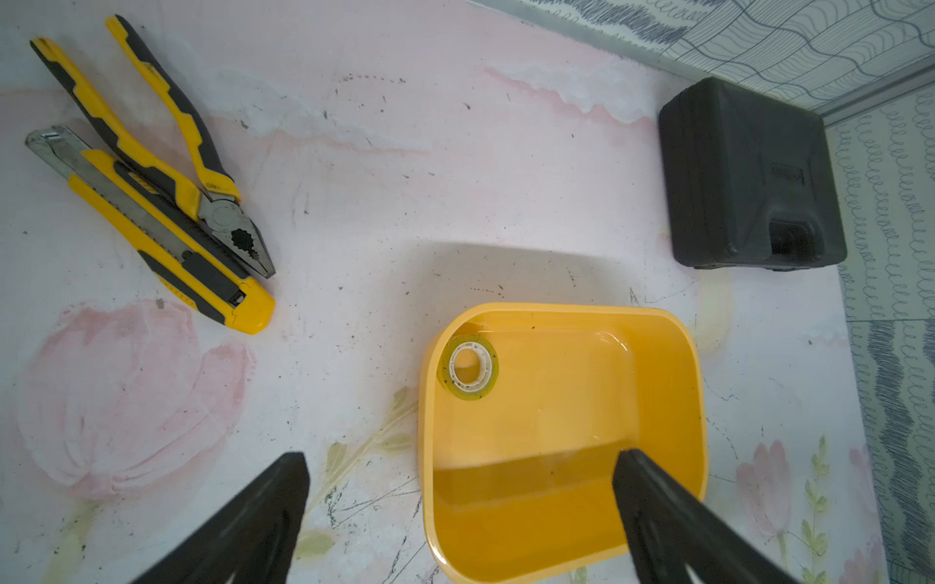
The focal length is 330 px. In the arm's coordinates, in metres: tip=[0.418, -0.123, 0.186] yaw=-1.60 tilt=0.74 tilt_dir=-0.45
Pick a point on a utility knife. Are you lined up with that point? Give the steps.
Utility knife: at (152, 227)
Spot straight below the gripper: (384, 399)
Gap right in the picture ~ -0.146 m
Gap up in the picture ~ 0.102 m
Picture right, in the arm's axes = (cos(yaw), sin(yaw)) = (cos(-1.60), sin(-1.60)) = (-0.029, -1.000)
Picture up, in the arm's axes = (-sin(yaw), cos(yaw)) = (1.000, -0.029)
Move = gap right * picture right + gap up * picture up = -0.146 * (-0.029, -1.000) + 0.102 * (1.000, -0.029) = (0.106, 0.143) m
Goal = tip + move = (0.418, -0.123) + (0.106, 0.143) = (0.524, 0.020) m
Distance to move = sqrt(0.106**2 + 0.143**2) = 0.178 m
Lined up (within 0.02 m)? 0.178 >= 0.02, so no
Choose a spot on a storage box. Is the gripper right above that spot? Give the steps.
Storage box: at (696, 404)
Spot straight below the gripper: (384, 399)
Gap right in the picture ~ 0.253 m
Gap up in the picture ~ -0.010 m
Picture right, in the arm's axes = (cos(yaw), sin(yaw)) = (cos(-1.60), sin(-1.60)) = (-0.029, -1.000)
Picture up, in the arm's axes = (-sin(yaw), cos(yaw)) = (1.000, -0.029)
Move = gap right * picture right + gap up * picture up = 0.253 * (-0.029, -1.000) + (-0.010) * (1.000, -0.029) = (-0.017, -0.253) m
Goal = tip + move = (0.418, -0.123) + (-0.017, -0.253) = (0.401, -0.376) m
Distance to move = sqrt((-0.017)**2 + (-0.253)**2) = 0.254 m
Lined up (within 0.02 m)? 0.254 >= 0.02, so no
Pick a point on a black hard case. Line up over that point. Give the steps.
Black hard case: at (749, 177)
Spot straight below the gripper: (384, 399)
Gap right in the picture ~ 0.362 m
Gap up in the picture ~ 0.201 m
Picture right, in the arm's axes = (cos(yaw), sin(yaw)) = (cos(-1.60), sin(-1.60)) = (-0.029, -1.000)
Picture up, in the arm's axes = (-sin(yaw), cos(yaw)) = (1.000, -0.029)
Move = gap right * picture right + gap up * picture up = 0.362 * (-0.029, -1.000) + 0.201 * (1.000, -0.029) = (0.191, -0.368) m
Goal = tip + move = (0.418, -0.123) + (0.191, -0.368) = (0.609, -0.491) m
Distance to move = sqrt(0.191**2 + (-0.368)**2) = 0.415 m
Lined up before moving (within 0.02 m)? 0.415 >= 0.02, so no
